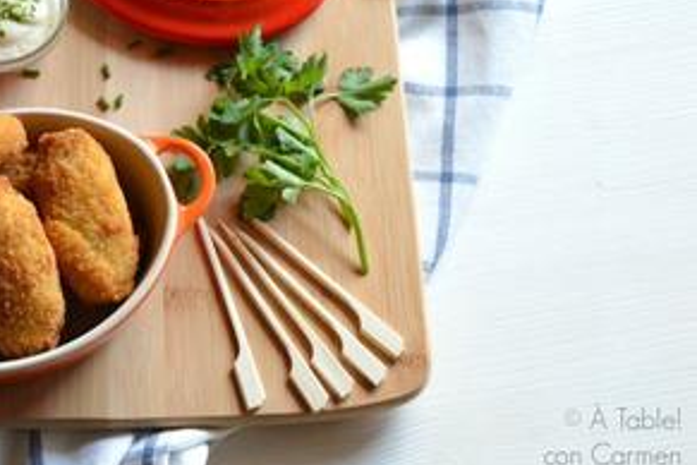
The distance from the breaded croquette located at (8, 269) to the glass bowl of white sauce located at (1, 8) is sixteen centimetres.
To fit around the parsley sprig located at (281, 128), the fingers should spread nine centimetres.
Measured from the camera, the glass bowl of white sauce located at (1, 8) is eighty-eight centimetres away.
